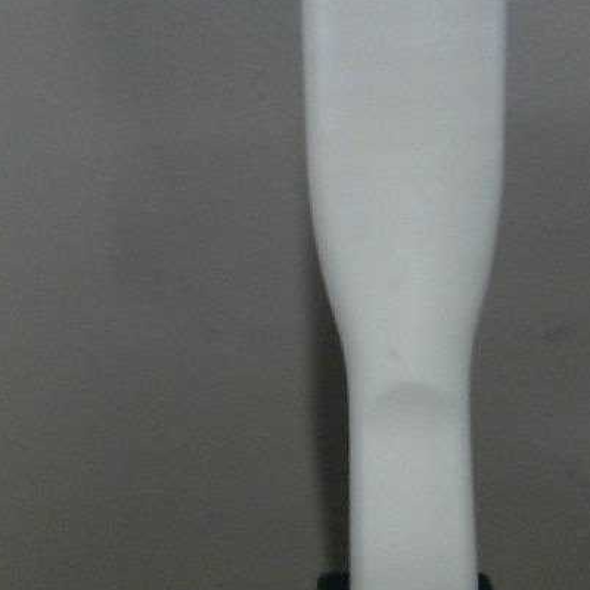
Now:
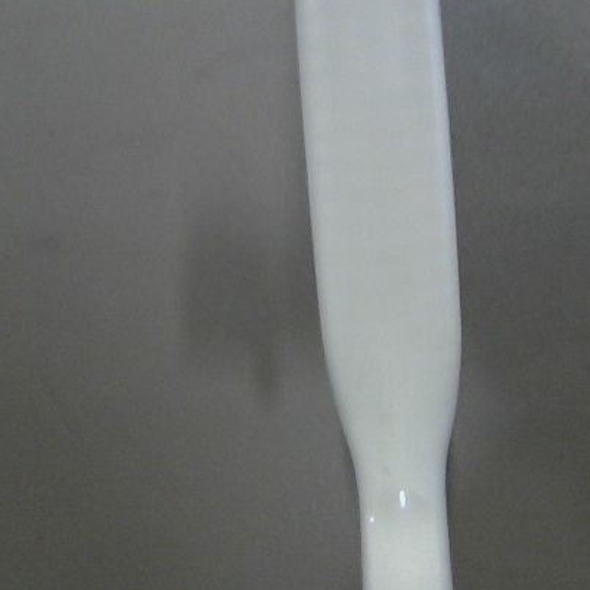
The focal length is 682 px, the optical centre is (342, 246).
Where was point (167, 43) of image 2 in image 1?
out of view
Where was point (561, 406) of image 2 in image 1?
out of view
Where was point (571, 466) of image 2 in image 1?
out of view
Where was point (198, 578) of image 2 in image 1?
out of view
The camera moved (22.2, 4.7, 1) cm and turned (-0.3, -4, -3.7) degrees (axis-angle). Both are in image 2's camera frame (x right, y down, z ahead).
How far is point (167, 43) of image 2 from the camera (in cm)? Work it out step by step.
Match in image 1: out of view, so can't triangulate
Depth ~ 25.3 cm
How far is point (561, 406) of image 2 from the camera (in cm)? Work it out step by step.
Match in image 1: out of view, so can't triangulate
Depth ~ 23.4 cm
